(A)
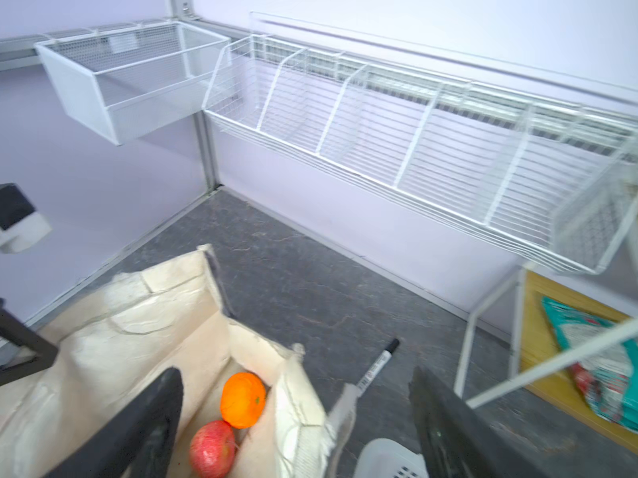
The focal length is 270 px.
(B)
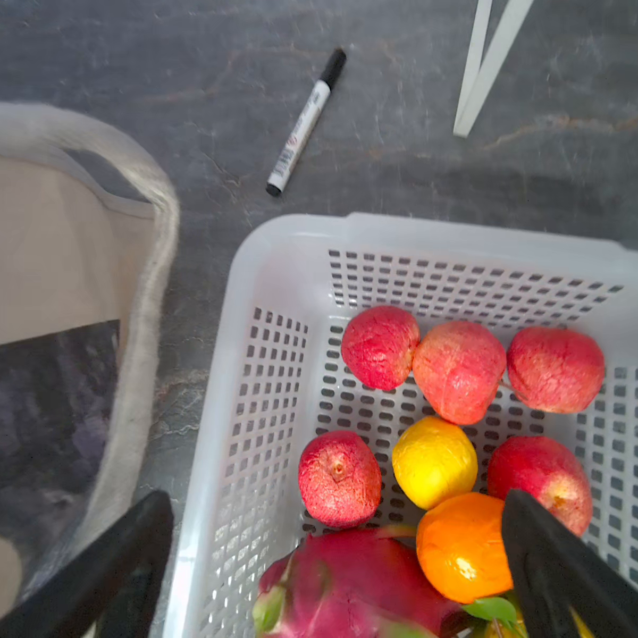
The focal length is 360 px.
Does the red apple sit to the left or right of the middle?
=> Right.
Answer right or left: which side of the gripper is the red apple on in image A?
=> Left.
